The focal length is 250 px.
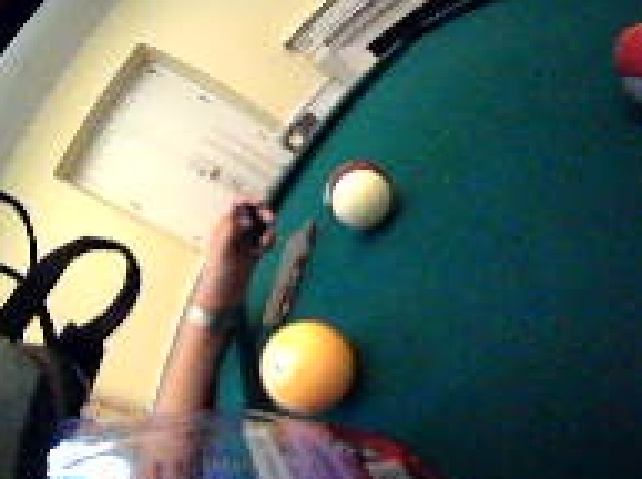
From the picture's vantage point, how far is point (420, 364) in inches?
4.34

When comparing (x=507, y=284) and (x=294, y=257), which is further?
(x=294, y=257)

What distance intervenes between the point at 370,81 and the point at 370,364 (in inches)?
34.53

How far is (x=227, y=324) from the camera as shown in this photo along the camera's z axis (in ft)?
0.912

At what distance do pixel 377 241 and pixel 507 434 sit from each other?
0.551ft

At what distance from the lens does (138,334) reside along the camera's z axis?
1.680 m

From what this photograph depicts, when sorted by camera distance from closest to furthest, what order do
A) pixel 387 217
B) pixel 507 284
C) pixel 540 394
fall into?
pixel 540 394 → pixel 507 284 → pixel 387 217

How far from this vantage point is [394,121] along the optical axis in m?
0.362

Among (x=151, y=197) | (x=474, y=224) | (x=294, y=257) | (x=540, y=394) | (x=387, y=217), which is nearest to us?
(x=540, y=394)

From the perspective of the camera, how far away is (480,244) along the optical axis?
12.3cm

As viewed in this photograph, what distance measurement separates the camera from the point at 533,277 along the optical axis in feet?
0.289

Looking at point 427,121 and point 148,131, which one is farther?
point 148,131

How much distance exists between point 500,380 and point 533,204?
3.58 inches

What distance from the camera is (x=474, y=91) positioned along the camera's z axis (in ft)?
0.724

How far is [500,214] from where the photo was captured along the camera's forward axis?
122 mm

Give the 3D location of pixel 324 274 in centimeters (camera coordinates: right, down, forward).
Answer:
(0.3, 3.5, 25.5)

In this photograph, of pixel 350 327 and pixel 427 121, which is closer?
pixel 350 327

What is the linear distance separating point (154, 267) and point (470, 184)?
228.2 cm

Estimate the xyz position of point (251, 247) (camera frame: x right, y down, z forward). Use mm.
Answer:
(-84, 8, 301)

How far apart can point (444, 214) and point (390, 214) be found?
0.059 meters

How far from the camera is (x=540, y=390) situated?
0.059 metres

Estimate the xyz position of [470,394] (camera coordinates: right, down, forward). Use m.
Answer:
(0.063, 0.061, 0.081)

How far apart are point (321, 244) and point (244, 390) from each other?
0.605 ft
